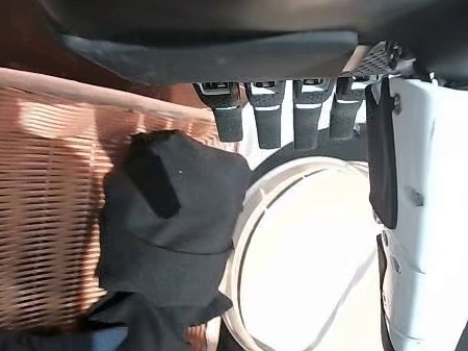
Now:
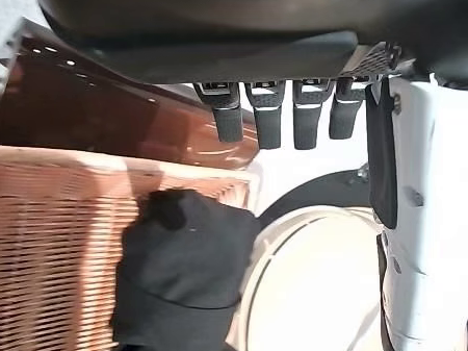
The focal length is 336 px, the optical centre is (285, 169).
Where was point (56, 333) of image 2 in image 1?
[39, 280]
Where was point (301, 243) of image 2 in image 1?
[294, 195]
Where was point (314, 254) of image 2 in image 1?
[308, 206]
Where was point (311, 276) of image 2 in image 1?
[305, 228]
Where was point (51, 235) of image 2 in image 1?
[25, 176]
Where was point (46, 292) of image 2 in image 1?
[25, 236]
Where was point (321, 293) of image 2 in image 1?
[315, 244]
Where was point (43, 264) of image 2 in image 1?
[18, 206]
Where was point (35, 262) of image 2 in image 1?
[10, 205]
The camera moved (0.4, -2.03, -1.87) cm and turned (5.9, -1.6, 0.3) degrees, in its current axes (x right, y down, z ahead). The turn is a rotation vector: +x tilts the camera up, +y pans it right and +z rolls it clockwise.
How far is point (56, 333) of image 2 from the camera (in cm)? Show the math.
Match in image 1: (39, 280)
Lens distortion: small
Without the rotation = (39, 280) rotated by (-5.9, 1.6, -0.3) degrees = (44, 318)
Parallax in y = 318 - 333 = -15 px
Pixels from centre = 318 - 169 = 149 px
Depth = (focal length * move down - pixels from centre * move ahead) / parallax = (336 * (-2.03) - 149 * (-1.87)) / (-15) = (-682.08 - (-278.63)) / (-15) = -403.45 / (-15) = 26.9 cm
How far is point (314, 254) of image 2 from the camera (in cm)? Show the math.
Match in image 1: (308, 206)
Lens distortion: small
Without the rotation = (308, 206) rotated by (-5.9, 1.6, -0.3) degrees = (318, 242)
Parallax in y = 242 - 254 = -12 px
Pixels from centre = 242 - 169 = 73 px
Depth = (focal length * move down - pixels from centre * move ahead) / parallax = (336 * (-2.03) - 73 * (-1.87)) / (-12) = (-682.08 - (-136.51)) / (-12) = -545.57 / (-12) = 45.5 cm
